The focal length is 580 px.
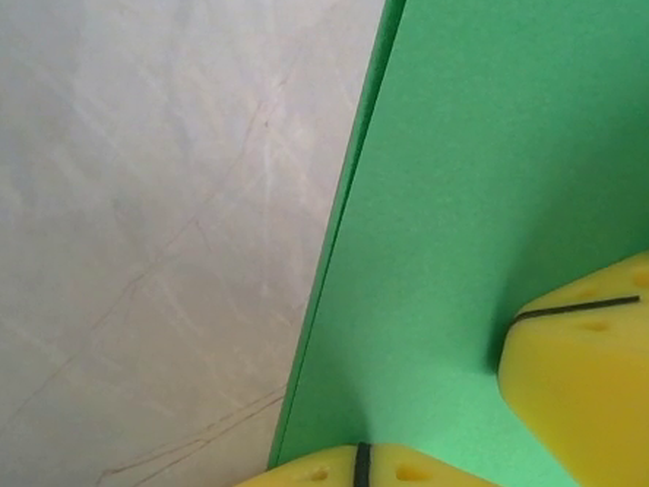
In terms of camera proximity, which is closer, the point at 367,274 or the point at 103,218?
the point at 103,218

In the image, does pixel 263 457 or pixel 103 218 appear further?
pixel 263 457

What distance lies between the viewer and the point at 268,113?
66mm

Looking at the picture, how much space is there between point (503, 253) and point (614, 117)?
0.098 ft

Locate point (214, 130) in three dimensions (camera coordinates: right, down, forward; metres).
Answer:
(-0.012, -0.012, 0.064)

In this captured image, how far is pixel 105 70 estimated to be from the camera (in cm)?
5.7

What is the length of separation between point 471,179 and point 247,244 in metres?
0.036

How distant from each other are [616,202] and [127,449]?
8.8cm

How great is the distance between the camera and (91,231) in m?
0.060

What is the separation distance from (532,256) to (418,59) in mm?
41

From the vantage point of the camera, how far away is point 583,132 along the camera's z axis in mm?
92

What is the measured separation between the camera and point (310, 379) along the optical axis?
0.266ft

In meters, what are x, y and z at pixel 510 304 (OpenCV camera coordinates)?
(0.032, 0.011, 0.097)

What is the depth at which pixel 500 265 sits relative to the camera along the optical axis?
93 millimetres

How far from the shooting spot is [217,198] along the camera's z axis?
0.066 metres

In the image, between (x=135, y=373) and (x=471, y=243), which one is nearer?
(x=135, y=373)

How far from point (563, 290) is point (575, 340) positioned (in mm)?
17

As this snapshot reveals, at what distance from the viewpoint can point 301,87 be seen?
6.7cm

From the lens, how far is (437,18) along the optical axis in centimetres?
7.4

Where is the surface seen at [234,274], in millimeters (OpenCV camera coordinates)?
(-11, 4, 70)
